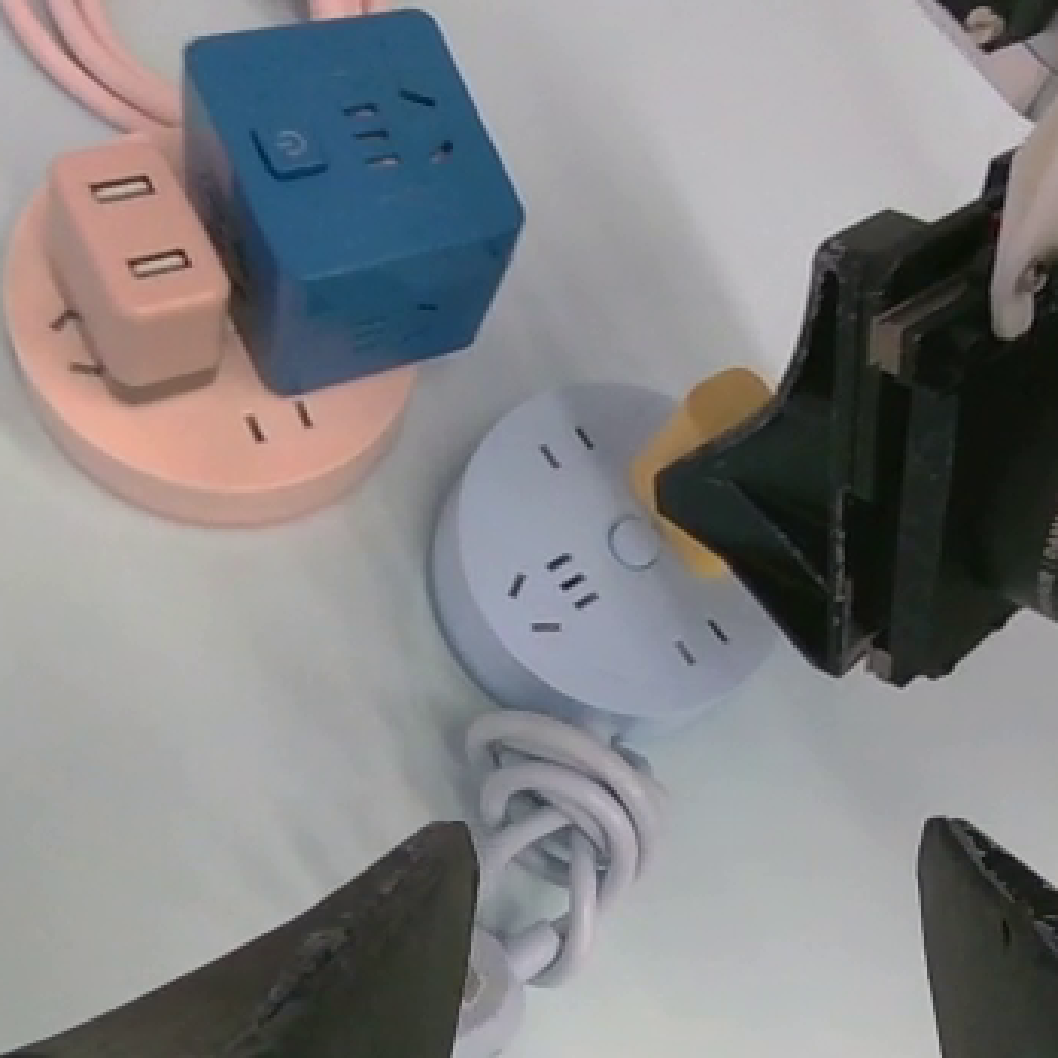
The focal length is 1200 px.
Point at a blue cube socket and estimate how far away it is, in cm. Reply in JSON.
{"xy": [354, 199], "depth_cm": 26.2}
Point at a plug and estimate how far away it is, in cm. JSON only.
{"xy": [138, 272], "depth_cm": 25.5}
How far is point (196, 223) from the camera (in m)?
0.262
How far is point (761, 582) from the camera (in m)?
0.290
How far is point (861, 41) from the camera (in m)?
0.436
